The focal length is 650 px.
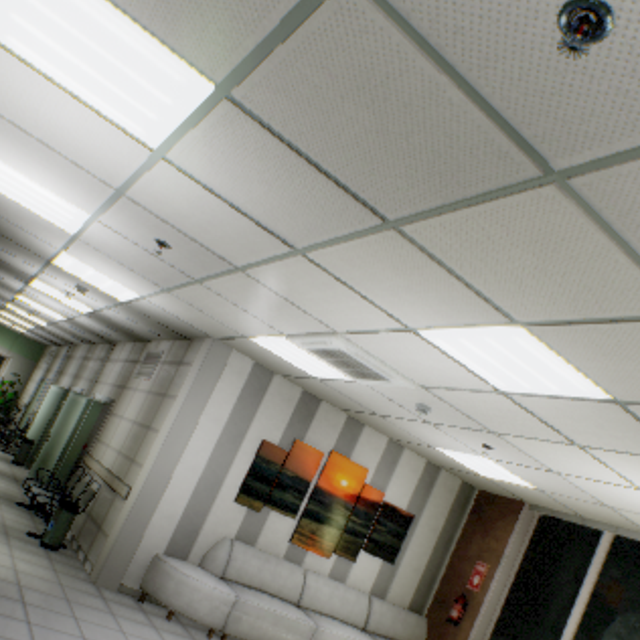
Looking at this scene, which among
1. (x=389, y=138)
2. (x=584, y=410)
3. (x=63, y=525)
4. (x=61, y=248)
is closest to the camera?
(x=389, y=138)

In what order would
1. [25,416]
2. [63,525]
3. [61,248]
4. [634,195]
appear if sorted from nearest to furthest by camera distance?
1. [634,195]
2. [61,248]
3. [63,525]
4. [25,416]

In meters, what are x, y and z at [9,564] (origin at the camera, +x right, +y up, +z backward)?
(-3.32, -2.61, -6.47)

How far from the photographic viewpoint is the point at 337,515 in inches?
345

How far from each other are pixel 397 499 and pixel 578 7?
8316 mm

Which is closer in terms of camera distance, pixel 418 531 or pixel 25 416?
pixel 418 531

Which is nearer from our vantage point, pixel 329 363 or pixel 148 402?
pixel 329 363

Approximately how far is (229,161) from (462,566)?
26.3ft

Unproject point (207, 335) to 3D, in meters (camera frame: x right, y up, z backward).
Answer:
(-1.41, -0.25, -8.10)

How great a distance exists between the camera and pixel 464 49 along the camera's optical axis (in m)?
2.14

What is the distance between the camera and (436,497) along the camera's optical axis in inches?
382

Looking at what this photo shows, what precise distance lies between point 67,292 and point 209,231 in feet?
19.4

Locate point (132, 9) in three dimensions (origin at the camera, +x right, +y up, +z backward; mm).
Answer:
(-722, 1150, -2706)

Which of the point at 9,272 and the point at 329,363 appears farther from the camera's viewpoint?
the point at 9,272

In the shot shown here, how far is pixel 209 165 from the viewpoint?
3.65m

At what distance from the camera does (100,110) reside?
364cm

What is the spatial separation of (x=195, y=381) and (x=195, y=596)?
2569 mm

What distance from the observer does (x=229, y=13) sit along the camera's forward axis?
8.11 ft

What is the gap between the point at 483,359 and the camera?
4532mm

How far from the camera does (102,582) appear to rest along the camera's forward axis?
7.21 meters

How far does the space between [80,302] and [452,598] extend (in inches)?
289

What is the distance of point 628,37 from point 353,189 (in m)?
1.50

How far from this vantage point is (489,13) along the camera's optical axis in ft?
6.51
